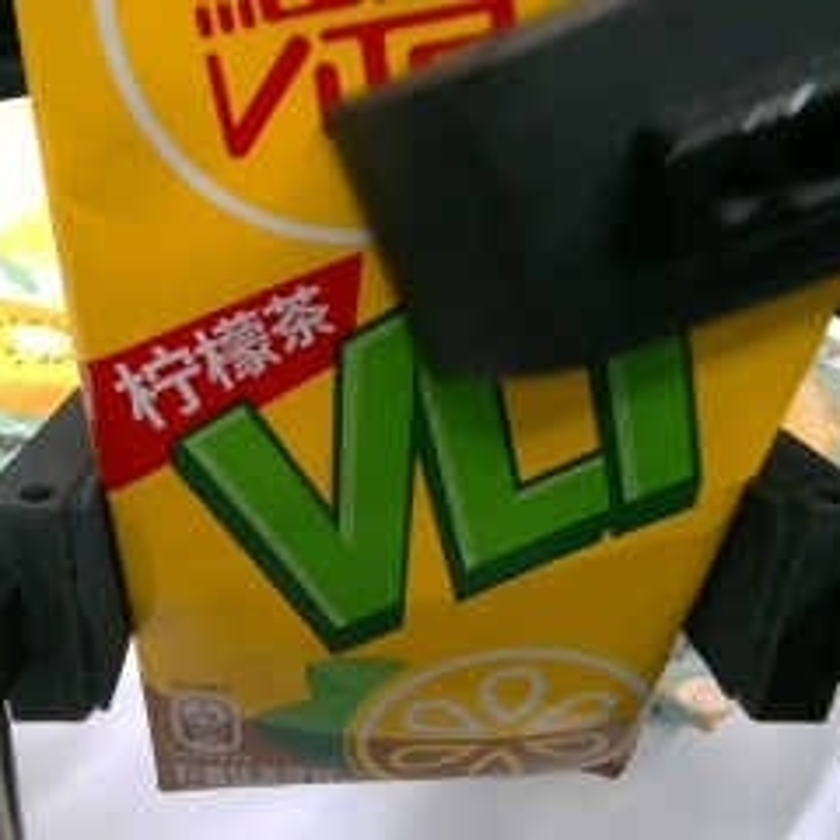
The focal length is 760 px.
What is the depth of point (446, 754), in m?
0.091
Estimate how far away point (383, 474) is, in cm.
7.0
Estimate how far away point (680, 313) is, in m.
0.061
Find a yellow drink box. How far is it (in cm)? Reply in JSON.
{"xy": [418, 540], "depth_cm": 7.5}
